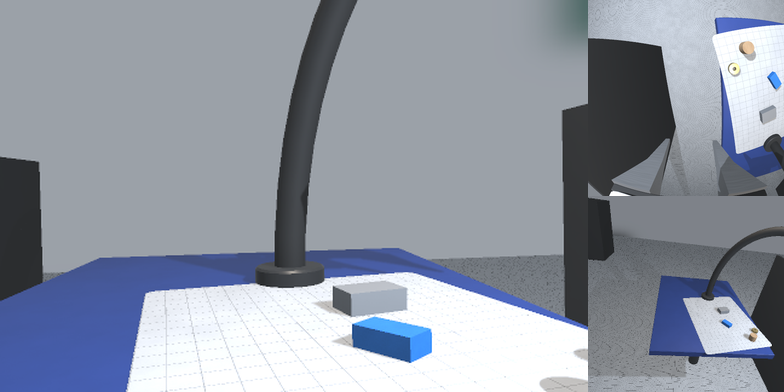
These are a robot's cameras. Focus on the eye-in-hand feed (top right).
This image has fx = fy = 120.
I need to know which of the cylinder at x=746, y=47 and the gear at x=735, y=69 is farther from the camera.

The gear.

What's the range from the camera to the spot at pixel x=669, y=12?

813 millimetres.

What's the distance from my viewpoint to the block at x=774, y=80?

293 millimetres.

